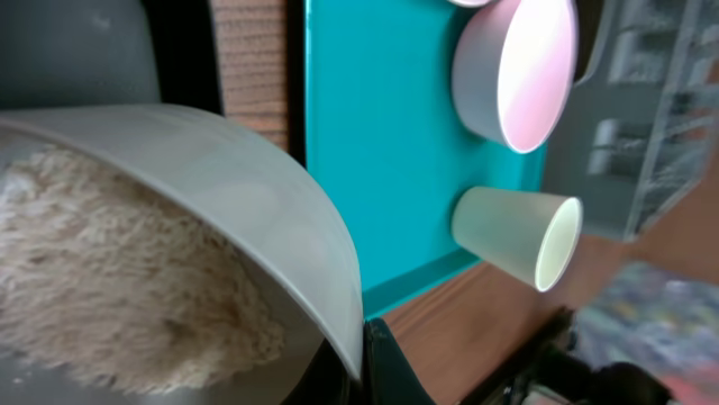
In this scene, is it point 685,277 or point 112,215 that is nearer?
point 112,215

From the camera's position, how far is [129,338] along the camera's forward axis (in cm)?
11.6

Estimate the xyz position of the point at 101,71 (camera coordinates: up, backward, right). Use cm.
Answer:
(5.0, -13.6, -9.8)

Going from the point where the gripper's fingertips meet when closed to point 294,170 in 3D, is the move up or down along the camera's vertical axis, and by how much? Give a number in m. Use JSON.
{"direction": "up", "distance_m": 0.042}

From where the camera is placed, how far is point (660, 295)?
35.08 inches

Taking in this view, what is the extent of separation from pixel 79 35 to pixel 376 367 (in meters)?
0.151

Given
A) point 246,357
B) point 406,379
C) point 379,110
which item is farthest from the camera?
point 379,110

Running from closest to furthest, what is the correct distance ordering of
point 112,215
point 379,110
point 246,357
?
point 112,215 → point 246,357 → point 379,110

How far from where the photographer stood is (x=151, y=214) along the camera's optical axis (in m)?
0.106

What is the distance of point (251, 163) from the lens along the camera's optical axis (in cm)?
7.6

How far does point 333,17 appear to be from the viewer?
7.75 inches

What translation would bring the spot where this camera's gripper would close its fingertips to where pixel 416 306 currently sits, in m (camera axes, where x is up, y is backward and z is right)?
(-0.060, -0.239, 0.052)

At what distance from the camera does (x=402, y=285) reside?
0.958ft

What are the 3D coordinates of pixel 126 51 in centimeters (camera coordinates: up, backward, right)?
(5.9, -13.9, -9.0)

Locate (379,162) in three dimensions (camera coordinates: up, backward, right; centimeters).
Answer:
(2.8, -24.9, 1.2)

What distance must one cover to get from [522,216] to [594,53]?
0.229 m

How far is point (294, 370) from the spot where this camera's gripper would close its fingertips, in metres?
0.040

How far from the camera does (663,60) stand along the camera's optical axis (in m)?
0.343

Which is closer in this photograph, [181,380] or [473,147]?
[181,380]

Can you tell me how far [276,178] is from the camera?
0.080 metres

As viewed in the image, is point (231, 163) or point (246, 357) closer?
point (231, 163)

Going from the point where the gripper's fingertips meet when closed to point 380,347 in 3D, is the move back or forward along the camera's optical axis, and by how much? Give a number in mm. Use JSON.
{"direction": "back", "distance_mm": 22}

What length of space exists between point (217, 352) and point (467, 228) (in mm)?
240

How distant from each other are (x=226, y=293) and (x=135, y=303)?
0.091ft

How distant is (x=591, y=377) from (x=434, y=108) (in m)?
0.455

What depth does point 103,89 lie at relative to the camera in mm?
138

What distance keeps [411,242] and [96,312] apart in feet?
0.731
